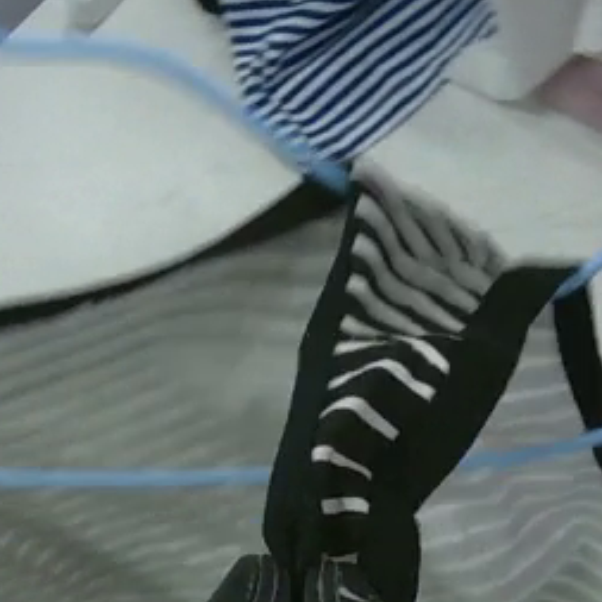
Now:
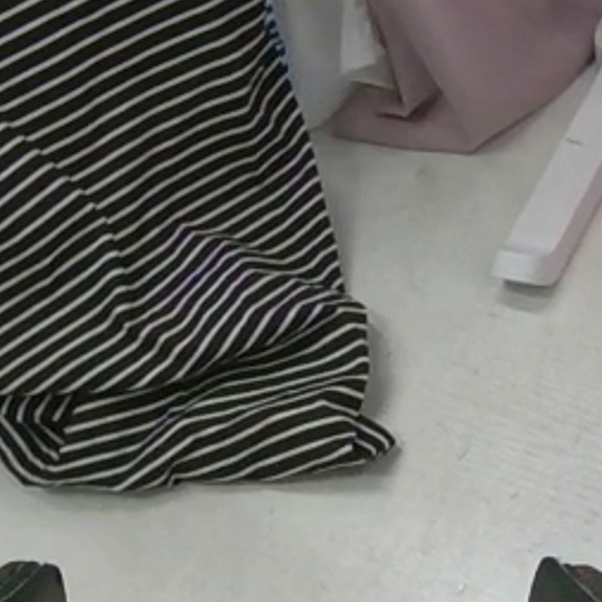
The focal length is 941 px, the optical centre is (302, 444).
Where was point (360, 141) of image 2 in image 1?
[570, 114]
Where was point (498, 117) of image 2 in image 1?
out of view
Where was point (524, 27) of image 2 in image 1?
out of view
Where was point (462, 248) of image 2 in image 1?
out of view
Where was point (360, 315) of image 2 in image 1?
hidden
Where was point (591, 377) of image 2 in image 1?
out of view
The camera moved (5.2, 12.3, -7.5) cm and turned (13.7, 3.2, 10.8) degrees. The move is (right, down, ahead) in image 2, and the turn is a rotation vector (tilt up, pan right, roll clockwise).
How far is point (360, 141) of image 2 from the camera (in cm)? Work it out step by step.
In image 1: (570, 114)
Lens distortion: small
With the camera's turn undone = (570, 114) rotated by (-13.7, -3.2, -10.8) degrees = (459, 317)
Disparity in y = 317 - 141 = 176 px
Pixels from centre = 317 - 444 = -127 px
Depth = (focal length * move down - pixels from centre * move ahead) / disparity = (941 * 12.3 - (-127) * (-7.5)) / 176 = (11574.3 - 952.5) / 176 = 10621.8 / 176 = 60.4 cm
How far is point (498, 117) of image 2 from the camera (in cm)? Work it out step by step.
In image 1: out of view, so can't triangulate
Estimated depth ~ 53.9 cm
